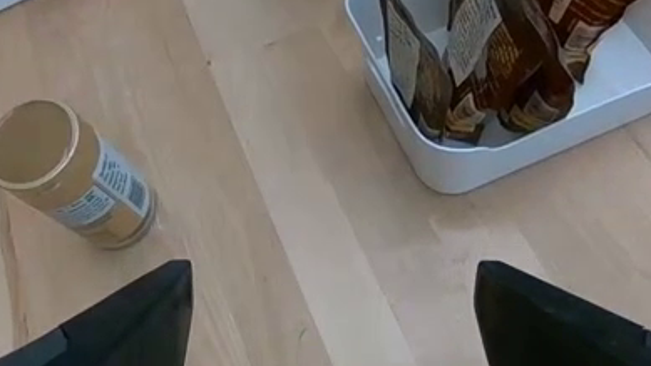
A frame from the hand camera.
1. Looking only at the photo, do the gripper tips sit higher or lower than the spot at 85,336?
The gripper tips are higher in the photo.
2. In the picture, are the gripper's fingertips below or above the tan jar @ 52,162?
The gripper's fingertips appear below the tan jar @ 52,162 in the picture.
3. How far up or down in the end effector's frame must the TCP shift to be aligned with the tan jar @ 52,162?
You'd move 1.4in down.
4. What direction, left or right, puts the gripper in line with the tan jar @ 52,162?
I'm going with left.
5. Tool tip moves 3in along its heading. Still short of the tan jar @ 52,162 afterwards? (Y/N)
Y
